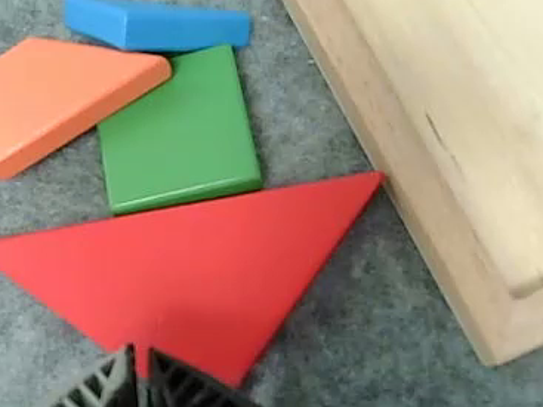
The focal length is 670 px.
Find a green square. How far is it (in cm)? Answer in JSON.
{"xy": [175, 148], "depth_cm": 16.0}
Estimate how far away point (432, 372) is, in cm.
14.9
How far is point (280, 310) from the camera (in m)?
0.144
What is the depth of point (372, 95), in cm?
15.8
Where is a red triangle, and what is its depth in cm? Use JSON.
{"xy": [199, 281], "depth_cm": 14.7}
